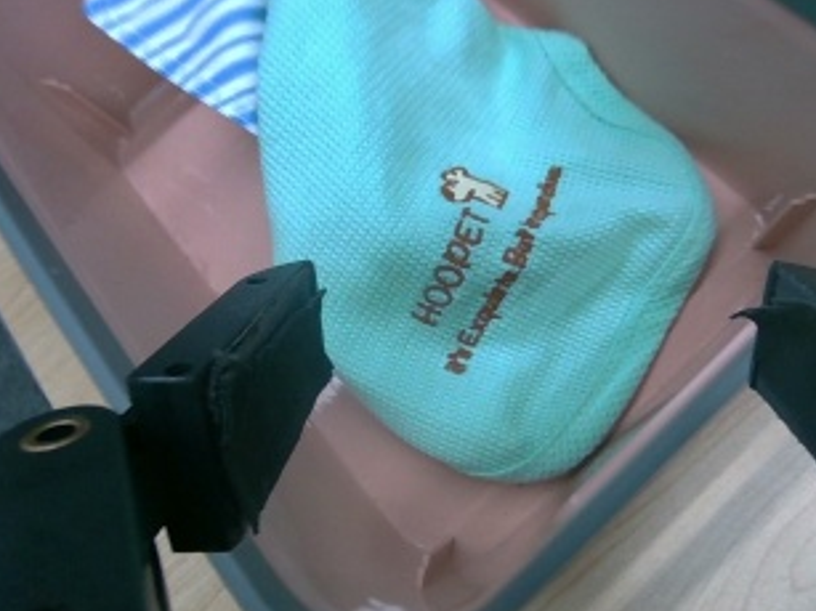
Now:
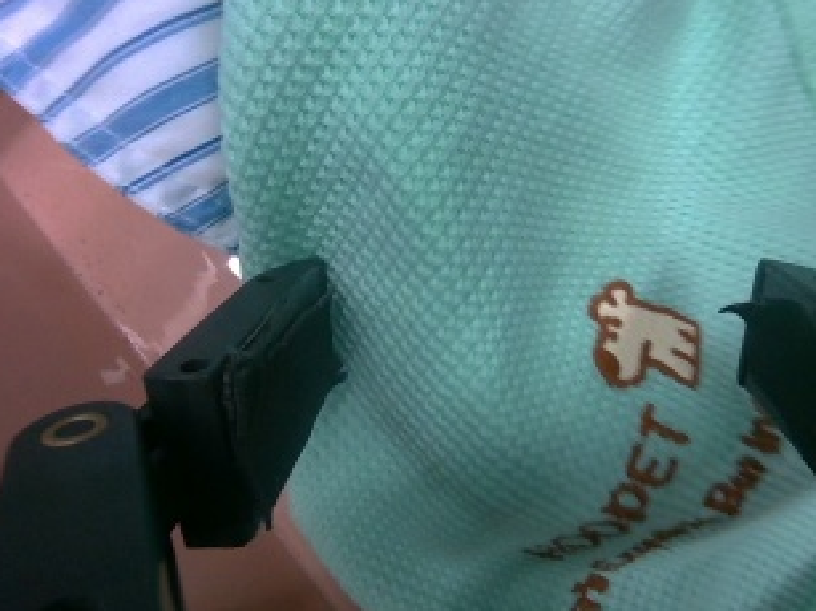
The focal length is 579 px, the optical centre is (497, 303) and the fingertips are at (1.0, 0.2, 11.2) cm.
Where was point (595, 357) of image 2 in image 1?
[441, 190]
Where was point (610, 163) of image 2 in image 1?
[460, 121]
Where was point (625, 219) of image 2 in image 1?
[465, 142]
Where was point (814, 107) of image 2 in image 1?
[573, 96]
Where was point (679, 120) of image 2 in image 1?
[498, 104]
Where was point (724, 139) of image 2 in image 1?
[523, 112]
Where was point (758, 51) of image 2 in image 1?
[536, 69]
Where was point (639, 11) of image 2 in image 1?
[465, 50]
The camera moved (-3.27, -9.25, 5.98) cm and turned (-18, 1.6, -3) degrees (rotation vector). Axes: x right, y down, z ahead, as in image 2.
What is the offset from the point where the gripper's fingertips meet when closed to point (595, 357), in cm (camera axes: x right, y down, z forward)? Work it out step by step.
Same point in image 1: (441, 190)
Lens distortion: small
Corrected for the turn = (441, 190) rotated by (18, -1.6, 3) degrees = (428, -23)
Shift in y = -23 - 357 = -380 px
Pixels from centre = -23 - 303 = -326 px
Depth = (focal length * move down - pixels from centre * move ahead) / shift = (579 * (-9.25) - (-326) * 5.98) / (-380) = (-5355.75 - (-1949.48)) / (-380) = -3406.27 / (-380) = 9.0 cm
Right of the camera = (x - centre x) * depth / focal length = (595 - 497) * 9.0 / 579 = 1.5 cm
Down from the camera = (y - centre y) * depth / focal length = (357 - 303) * 9.0 / 579 = 0.8 cm
From the fingertips = (right, down, depth) - fingertips = (1.5, 0.8, 9.0) - (1.0, 0.2, 11.2) = (0.5, 0.6, -2.2) cm
Between the fingers? yes
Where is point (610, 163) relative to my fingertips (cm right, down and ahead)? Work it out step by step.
Same point in image 1: (460, 121)
Lens distortion: small
Corrected for the turn = (460, 121) rotated by (18, -1.6, 3) degrees = (452, -113)
Shift in y = -113 - 163 = -276 px
Pixels from centre = -113 - 303 = -416 px
Depth = (focal length * move down - pixels from centre * move ahead) / shift = (579 * (-9.25) - (-416) * 5.98) / (-276) = (-5355.75 - (-2487.68)) / (-276) = -2868.07 / (-276) = 10.4 cm
Right of the camera = (x - centre x) * depth / focal length = (610 - 497) * 10.4 / 579 = 2.0 cm
Down from the camera = (y - centre y) * depth / focal length = (163 - 303) * 10.4 / 579 = -2.5 cm
From the fingertips = (right, down, depth) - fingertips = (2.0, -2.5, 10.4) - (1.0, 0.2, 11.2) = (1.0, -2.7, -0.8) cm
Between the fingers? no
